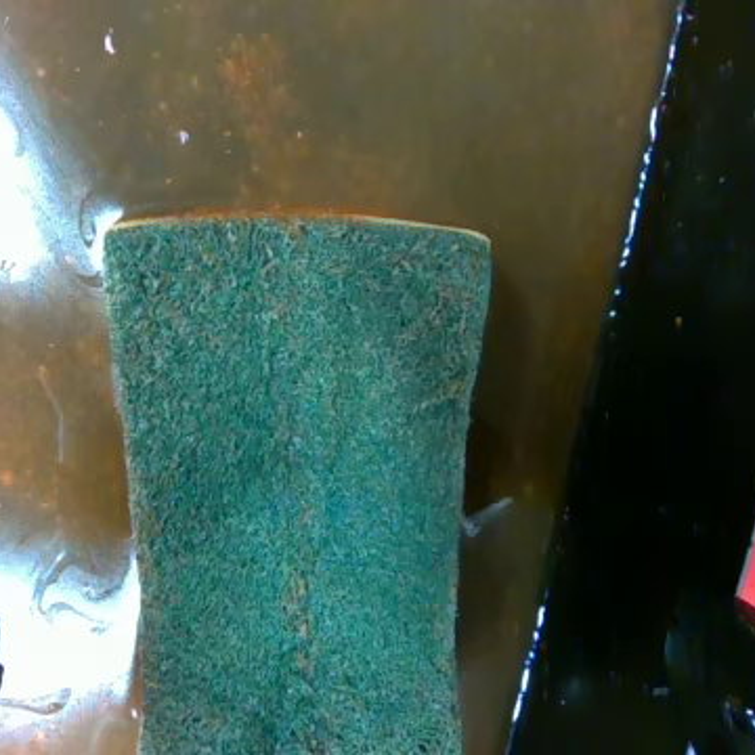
Which direction along each gripper axis, and how far, to get the fingertips on the green sponge?

0.4 cm left, 1.6 cm up, 1.0 cm forward.

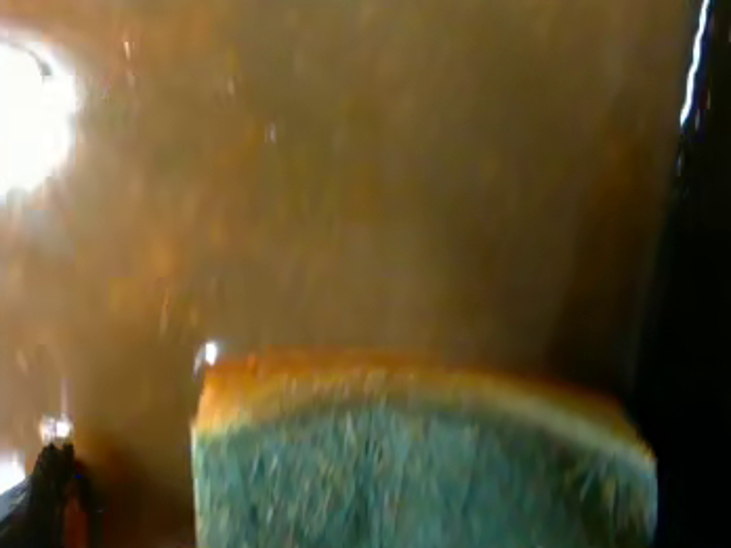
Which direction along each gripper axis, and how far, to get the fingertips on the green sponge?

1.0 cm right, 0.9 cm up, 0.8 cm back.

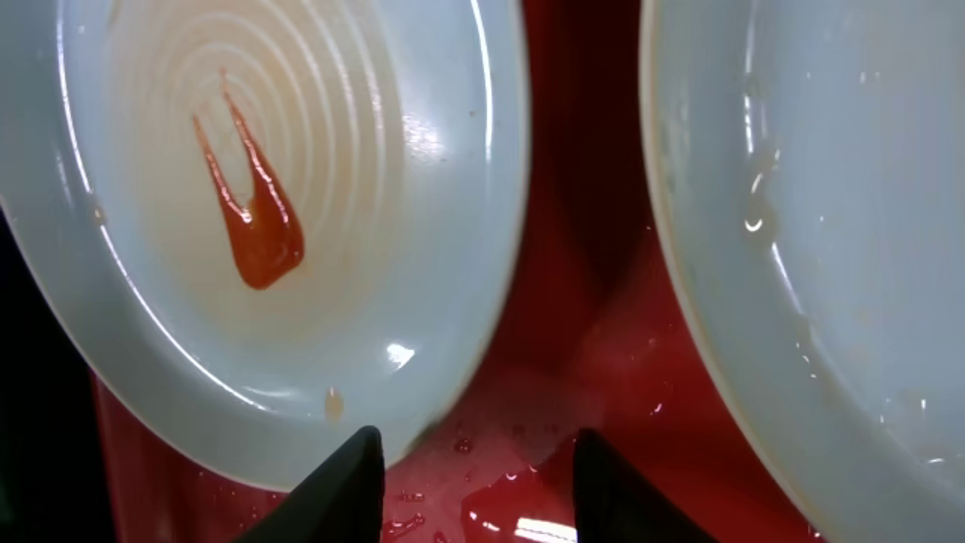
Which direction along each gripper axis, and how far, to get the fingertips on the wet tray @ (588, 349)?

2.3 cm right, 1.3 cm up, 1.5 cm forward.

